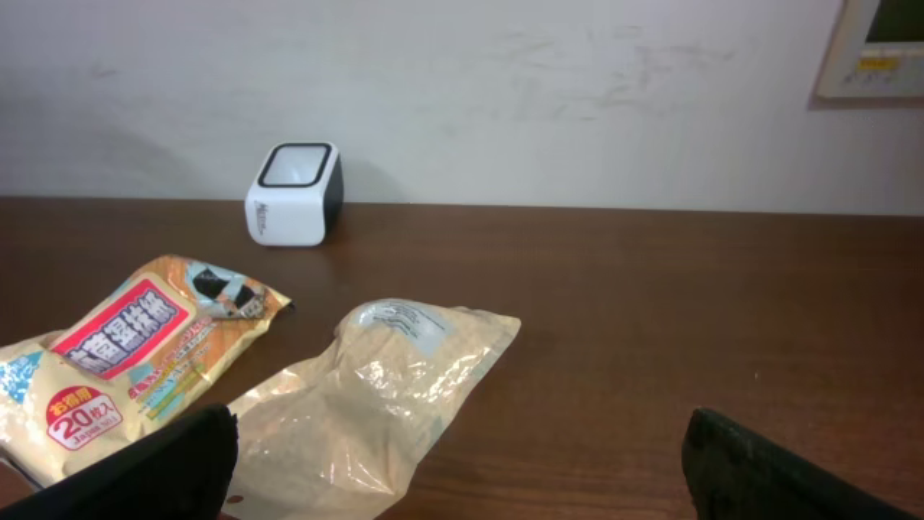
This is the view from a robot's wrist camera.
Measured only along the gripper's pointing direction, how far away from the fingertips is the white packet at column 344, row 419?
5.8 inches
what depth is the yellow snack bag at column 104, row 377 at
11.8 inches
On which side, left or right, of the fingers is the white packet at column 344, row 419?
Left
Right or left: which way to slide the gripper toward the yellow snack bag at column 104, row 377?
Left
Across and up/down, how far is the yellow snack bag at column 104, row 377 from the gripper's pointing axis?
9.1 inches to the left, then 4.9 inches down
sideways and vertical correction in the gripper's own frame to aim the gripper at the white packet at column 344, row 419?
2.8 inches to the left, then 5.4 inches down
